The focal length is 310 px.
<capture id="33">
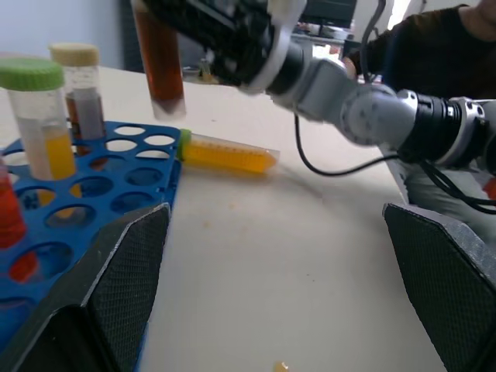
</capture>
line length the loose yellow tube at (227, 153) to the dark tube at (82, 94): 15cm
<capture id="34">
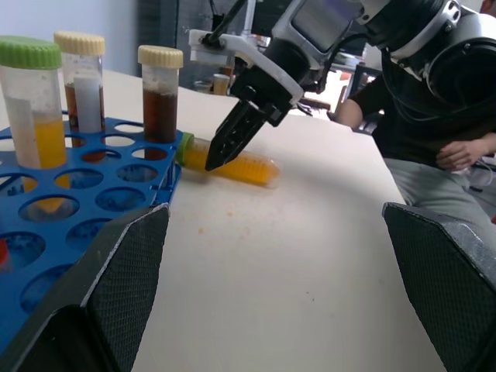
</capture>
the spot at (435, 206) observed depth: 96cm
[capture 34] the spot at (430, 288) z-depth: 7cm
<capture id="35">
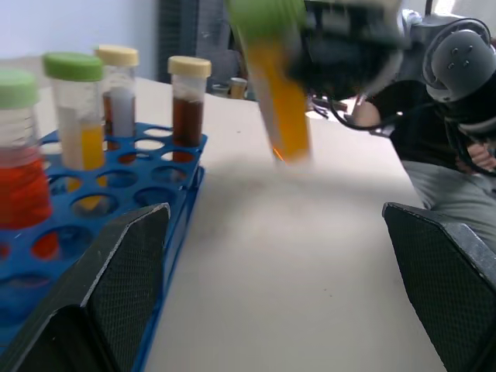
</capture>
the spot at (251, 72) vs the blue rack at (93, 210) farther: the blue rack at (93, 210)
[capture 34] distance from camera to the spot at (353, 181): 38cm
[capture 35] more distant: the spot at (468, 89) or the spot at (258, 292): the spot at (468, 89)
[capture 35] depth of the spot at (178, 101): 27cm
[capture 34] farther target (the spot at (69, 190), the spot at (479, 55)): the spot at (479, 55)
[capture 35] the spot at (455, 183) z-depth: 100cm
